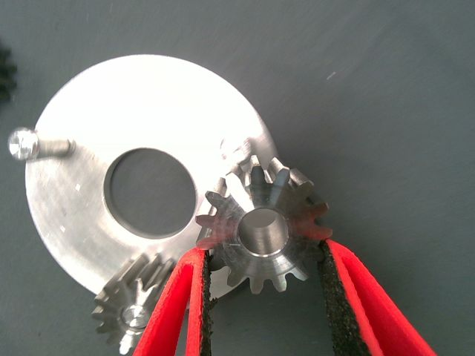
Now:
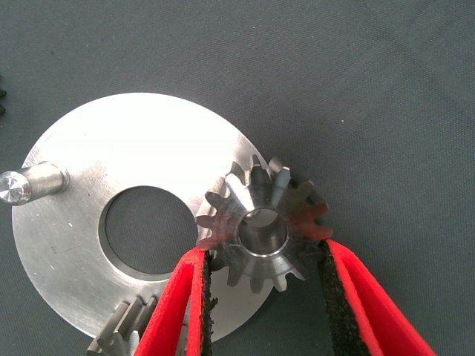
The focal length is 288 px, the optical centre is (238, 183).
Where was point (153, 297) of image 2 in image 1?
[156, 255]
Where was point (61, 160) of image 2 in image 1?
[66, 127]
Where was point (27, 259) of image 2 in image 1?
[40, 222]
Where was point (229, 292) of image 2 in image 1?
hidden
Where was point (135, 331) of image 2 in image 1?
[138, 279]
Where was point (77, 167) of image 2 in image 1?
[82, 132]
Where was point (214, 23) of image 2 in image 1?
out of view
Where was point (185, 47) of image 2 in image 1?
[177, 15]
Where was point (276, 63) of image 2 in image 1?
[264, 24]
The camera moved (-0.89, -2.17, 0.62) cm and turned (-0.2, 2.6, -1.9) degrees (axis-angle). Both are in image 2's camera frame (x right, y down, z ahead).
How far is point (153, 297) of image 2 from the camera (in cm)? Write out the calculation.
Match in image 1: (156, 255)
Lens distortion: small
Without the rotation = (156, 255) rotated by (0.2, -2.6, 1.9) degrees = (139, 252)
Shift in y = 252 - 297 = -45 px
Pixels from centre = 252 - 183 = 69 px
Depth = (focal length * move down - pixels from centre * move ahead) / shift = (288 * (-2.17) - 69 * 0.62) / (-45) = (-624.96 - 42.78) / (-45) = -667.74 / (-45) = 14.8 cm
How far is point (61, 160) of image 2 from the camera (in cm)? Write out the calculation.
Match in image 1: (66, 127)
Lens distortion: small
Without the rotation = (66, 127) rotated by (0.2, -2.6, 1.9) degrees = (50, 118)
Shift in y = 118 - 160 = -42 px
Pixels from centre = 118 - 183 = -65 px
Depth = (focal length * move down - pixels from centre * move ahead) / shift = (288 * (-2.17) - (-65) * 0.62) / (-42) = (-624.96 - (-40.3)) / (-42) = -584.66 / (-42) = 13.9 cm
